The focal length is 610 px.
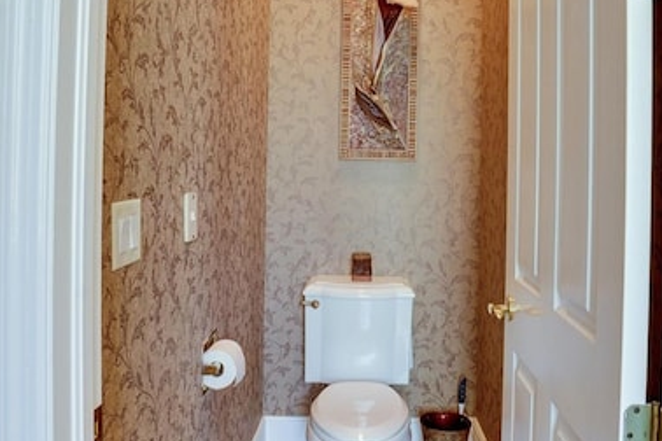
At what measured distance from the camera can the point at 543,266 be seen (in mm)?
1266

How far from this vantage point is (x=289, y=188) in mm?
2714

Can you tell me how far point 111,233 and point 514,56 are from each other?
1066 millimetres

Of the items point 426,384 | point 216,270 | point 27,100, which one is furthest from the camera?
point 426,384

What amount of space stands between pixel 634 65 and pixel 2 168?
0.85 m

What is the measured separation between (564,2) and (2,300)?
3.53 feet

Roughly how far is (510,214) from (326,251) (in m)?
1.25

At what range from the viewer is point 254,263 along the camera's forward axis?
2.51 metres

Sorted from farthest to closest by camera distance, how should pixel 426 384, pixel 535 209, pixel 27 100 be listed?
pixel 426 384 → pixel 535 209 → pixel 27 100

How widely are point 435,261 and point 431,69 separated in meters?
0.85

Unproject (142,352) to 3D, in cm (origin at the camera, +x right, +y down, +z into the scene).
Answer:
(-37, 26, 122)

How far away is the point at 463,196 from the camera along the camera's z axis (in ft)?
8.74

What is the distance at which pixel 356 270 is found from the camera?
8.64ft

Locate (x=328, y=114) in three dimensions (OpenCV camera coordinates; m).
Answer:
(-0.01, -0.47, 2.70)

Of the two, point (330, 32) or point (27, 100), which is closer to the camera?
point (27, 100)

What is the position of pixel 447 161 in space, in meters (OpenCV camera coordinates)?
(0.52, -0.26, 2.67)

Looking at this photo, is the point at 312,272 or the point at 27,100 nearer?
the point at 27,100

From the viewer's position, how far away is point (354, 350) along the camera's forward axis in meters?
2.43

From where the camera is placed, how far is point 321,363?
245 centimetres

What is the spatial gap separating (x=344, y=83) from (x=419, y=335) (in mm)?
1160

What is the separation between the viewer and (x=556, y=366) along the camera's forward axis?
1.16 metres

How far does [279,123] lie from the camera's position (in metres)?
2.71

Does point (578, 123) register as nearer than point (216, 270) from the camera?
Yes
